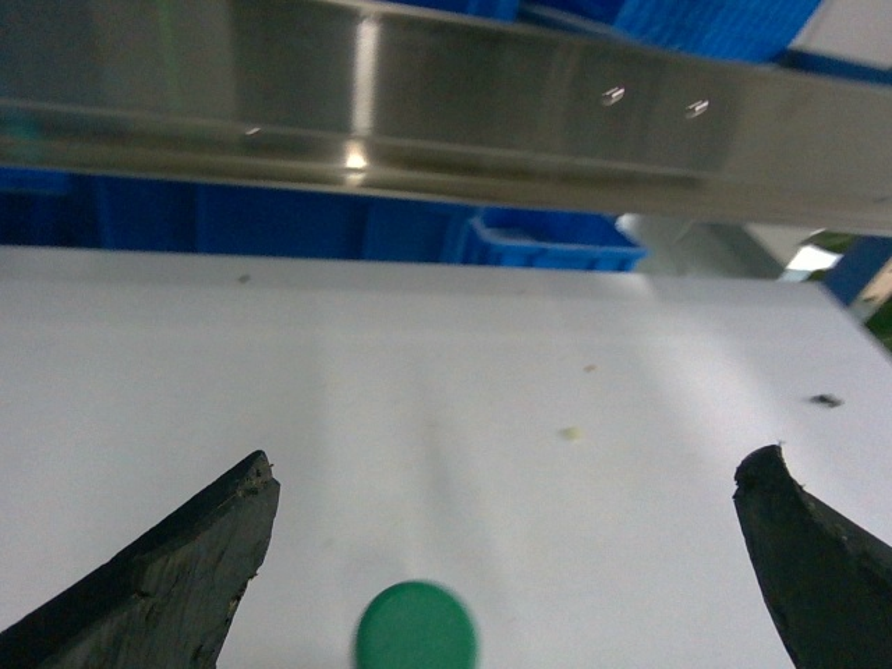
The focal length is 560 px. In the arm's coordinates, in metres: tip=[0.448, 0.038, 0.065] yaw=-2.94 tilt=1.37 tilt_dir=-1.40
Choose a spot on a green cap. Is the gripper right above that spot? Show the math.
Green cap: pixel (416, 632)
Where the gripper would land: (442, 647)
Offset right in the image: about -0.008 m
Offset up in the image: about 0.004 m
Image right, in the arm's axes = (cos(yaw), sin(yaw)) = (cos(-2.94), sin(-2.94)) = (-0.980, -0.200)
Image up, in the arm's axes = (-sin(yaw), cos(yaw)) = (0.200, -0.980)
Move = offset right * image right + offset up * image up = -0.008 * (-0.980, -0.200) + 0.004 * (0.200, -0.980) = (0.009, -0.002) m
Goal = tip + move = (0.448, 0.038) + (0.009, -0.002) = (0.457, 0.036) m
Length of the move = sqrt(0.009^2 + (-0.002)^2) = 0.009 m
Lined up (within 0.02 m)? 0.009 < 0.02, so yes
